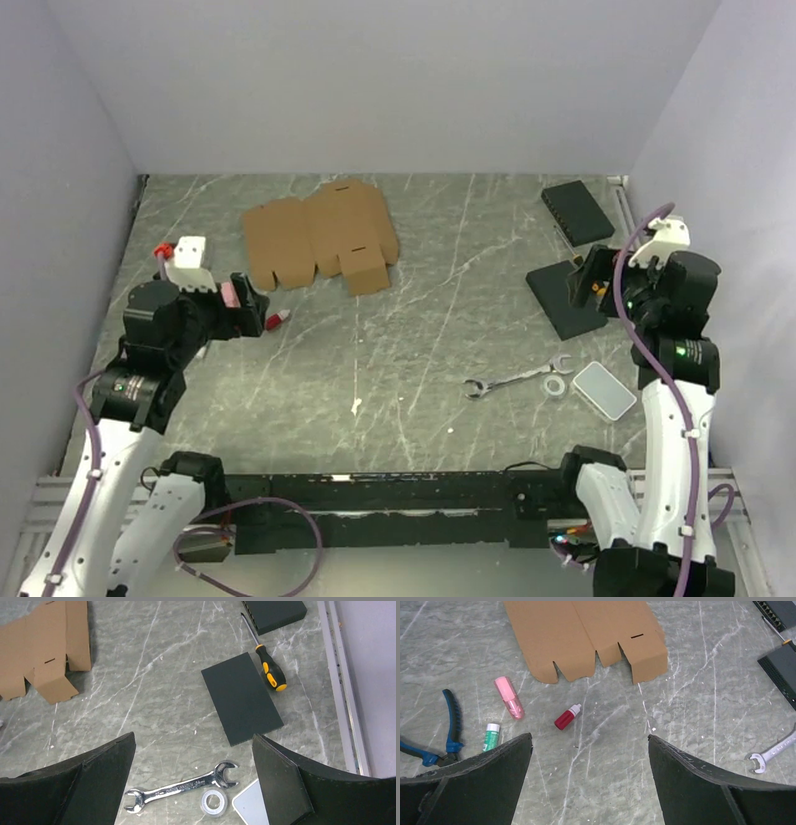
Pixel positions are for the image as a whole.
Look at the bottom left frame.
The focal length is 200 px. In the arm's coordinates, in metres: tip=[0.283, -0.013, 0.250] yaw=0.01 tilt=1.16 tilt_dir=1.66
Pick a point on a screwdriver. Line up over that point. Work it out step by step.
Screwdriver: pixel (266, 664)
Where the gripper would land: (224, 757)
Offset right in the picture ≈ 0.088 m
Offset up in the picture ≈ 0.171 m
Picture right, in the arm's axes = (cos(yaw), sin(yaw)) = (cos(0.01), sin(0.01)) = (1.000, 0.010)
Picture up, in the arm's axes = (-sin(yaw), cos(yaw)) = (-0.010, 1.000)
Move = offset right · picture right + offset up · picture up = 0.088 · (1.000, 0.010) + 0.171 · (-0.010, 1.000) = (0.086, 0.172) m
Goal = tip + move = (0.283, -0.013) + (0.086, 0.172) = (0.369, 0.159) m
Distance to move = √(0.086² + 0.172²) = 0.192 m
Lined up to begin with (within 0.02 m)? 0.192 ≥ 0.02, so no
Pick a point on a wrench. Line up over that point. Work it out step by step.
Wrench: pixel (182, 787)
Where the gripper would land: (224, 757)
Offset right in the picture ≈ -0.078 m
Offset up in the picture ≈ -0.054 m
Picture right, in the arm's axes = (cos(yaw), sin(yaw)) = (cos(0.01), sin(0.01)) = (1.000, 0.010)
Picture up, in the arm's axes = (-sin(yaw), cos(yaw)) = (-0.010, 1.000)
Move = offset right · picture right + offset up · picture up = -0.078 · (1.000, 0.010) + (-0.054) · (-0.010, 1.000) = (-0.077, -0.055) m
Goal = tip + move = (0.283, -0.013) + (-0.077, -0.055) = (0.206, -0.068) m
Distance to move = √((-0.077)² + (-0.055)²) = 0.095 m
Lined up to begin with (within 0.02 m)? 0.095 ≥ 0.02, so no
